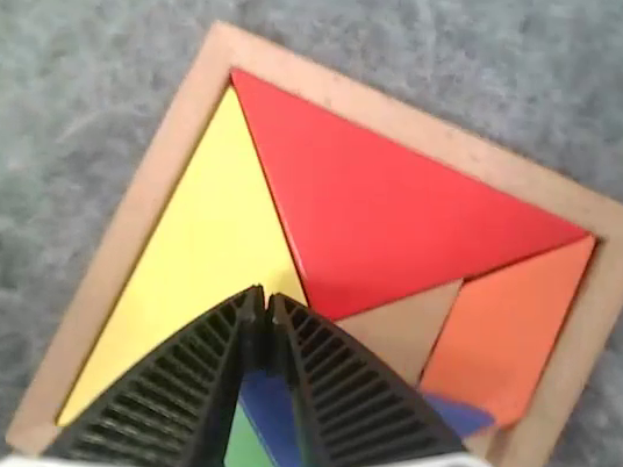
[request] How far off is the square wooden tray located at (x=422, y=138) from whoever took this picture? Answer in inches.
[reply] 5.2in
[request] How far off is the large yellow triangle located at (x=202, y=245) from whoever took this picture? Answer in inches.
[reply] 5.3in
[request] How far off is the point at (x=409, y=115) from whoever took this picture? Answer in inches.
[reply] 5.2in
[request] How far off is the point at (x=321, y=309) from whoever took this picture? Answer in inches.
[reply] 5.2in
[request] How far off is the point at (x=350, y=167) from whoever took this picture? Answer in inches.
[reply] 5.2in
